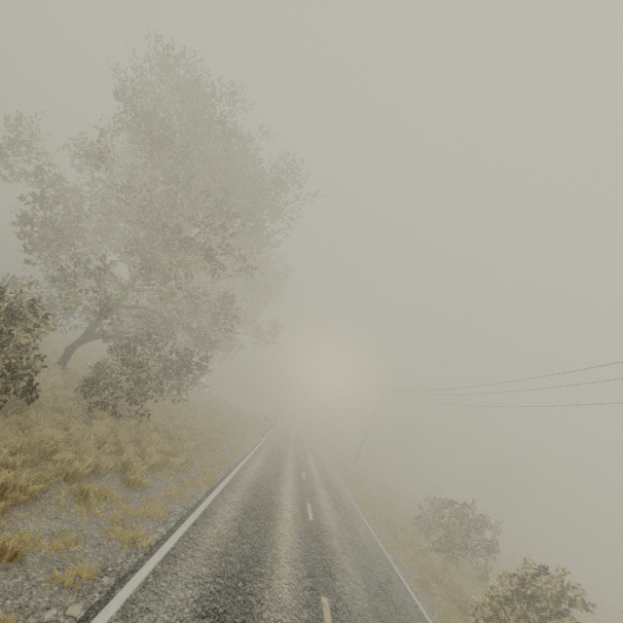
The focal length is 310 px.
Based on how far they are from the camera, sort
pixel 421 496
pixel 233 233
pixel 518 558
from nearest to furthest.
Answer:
1. pixel 233 233
2. pixel 518 558
3. pixel 421 496

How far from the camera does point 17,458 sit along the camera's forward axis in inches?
273

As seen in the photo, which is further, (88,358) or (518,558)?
(518,558)

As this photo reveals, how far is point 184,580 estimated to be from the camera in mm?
5633

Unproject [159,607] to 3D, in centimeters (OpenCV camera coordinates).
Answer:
(-235, 457, 480)

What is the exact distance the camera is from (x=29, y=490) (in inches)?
236

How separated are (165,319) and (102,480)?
464 inches

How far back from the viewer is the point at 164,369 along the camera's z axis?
1577cm

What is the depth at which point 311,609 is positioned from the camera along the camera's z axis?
6.46 m

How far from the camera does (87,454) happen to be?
8.59 m

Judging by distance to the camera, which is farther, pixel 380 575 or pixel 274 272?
pixel 274 272

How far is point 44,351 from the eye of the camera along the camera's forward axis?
18.0 m

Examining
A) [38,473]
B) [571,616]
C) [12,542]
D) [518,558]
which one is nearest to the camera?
[12,542]

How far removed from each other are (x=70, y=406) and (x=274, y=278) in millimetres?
26008

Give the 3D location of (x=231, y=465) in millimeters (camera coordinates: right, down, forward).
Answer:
(-3863, 7422, 14984)

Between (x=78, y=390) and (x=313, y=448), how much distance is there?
34.2m

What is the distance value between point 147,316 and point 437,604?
2091cm

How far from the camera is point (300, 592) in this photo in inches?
272

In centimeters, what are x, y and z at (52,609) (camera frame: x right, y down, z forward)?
(-348, 400, 418)

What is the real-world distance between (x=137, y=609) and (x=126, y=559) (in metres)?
1.46

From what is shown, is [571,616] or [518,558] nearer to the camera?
[571,616]

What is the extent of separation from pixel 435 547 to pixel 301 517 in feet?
31.9

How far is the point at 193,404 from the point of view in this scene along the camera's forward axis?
2589 centimetres
